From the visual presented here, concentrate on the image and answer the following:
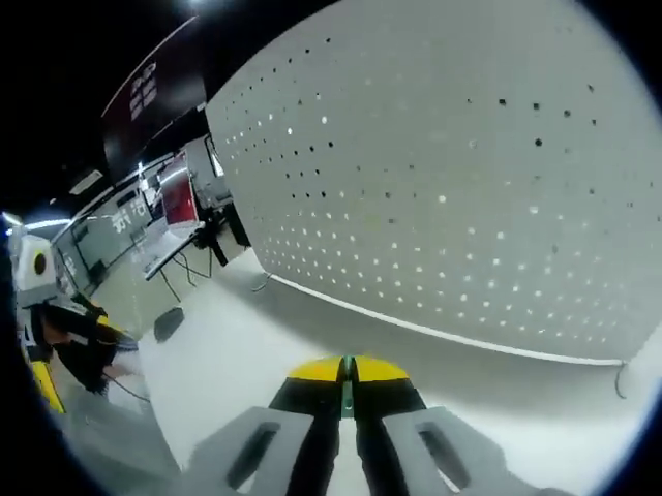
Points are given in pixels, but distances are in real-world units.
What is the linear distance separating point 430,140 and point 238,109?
26.0cm

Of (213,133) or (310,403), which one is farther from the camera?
(213,133)

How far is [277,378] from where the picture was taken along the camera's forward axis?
24.7 centimetres

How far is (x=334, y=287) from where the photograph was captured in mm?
329

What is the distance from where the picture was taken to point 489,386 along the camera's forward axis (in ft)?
0.558

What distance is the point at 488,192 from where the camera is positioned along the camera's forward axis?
136mm

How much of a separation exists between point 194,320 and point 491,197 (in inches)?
21.02

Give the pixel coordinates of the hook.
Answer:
[347, 380]

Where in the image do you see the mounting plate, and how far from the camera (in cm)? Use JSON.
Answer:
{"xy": [455, 186], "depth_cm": 15.0}

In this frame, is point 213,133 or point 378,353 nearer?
point 378,353

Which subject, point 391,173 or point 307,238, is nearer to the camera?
point 391,173

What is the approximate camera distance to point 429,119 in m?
0.131

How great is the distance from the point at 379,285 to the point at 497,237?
0.154 m

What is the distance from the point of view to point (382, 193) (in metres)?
0.195

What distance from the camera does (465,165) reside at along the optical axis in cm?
13.6

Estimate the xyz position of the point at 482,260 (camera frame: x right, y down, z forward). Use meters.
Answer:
(0.123, 0.006, 0.169)

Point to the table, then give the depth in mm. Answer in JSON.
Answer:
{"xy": [227, 361], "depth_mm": 280}

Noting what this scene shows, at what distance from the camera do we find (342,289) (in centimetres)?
32.0

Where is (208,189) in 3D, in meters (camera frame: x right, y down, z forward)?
(-2.882, -1.355, 3.831)

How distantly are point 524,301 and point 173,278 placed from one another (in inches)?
133.37
